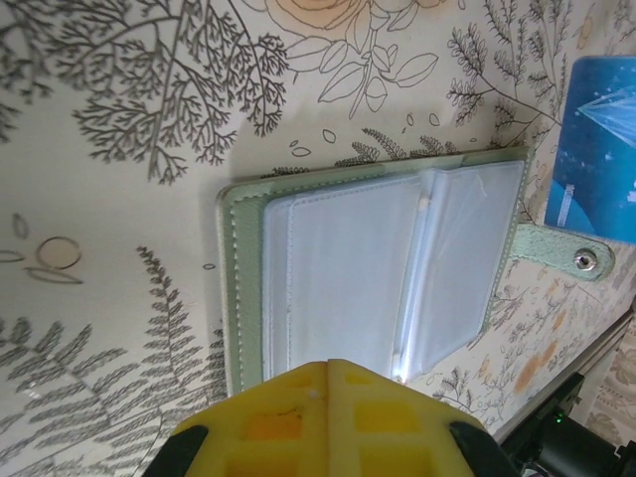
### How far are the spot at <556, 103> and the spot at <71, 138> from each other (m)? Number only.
0.21

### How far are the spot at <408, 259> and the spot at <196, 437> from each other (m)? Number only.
0.10

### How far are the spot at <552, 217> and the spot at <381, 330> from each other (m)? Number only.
0.08

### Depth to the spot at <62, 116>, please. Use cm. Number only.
7

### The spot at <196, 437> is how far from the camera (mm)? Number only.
61

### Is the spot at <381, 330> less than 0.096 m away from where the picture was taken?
Nope

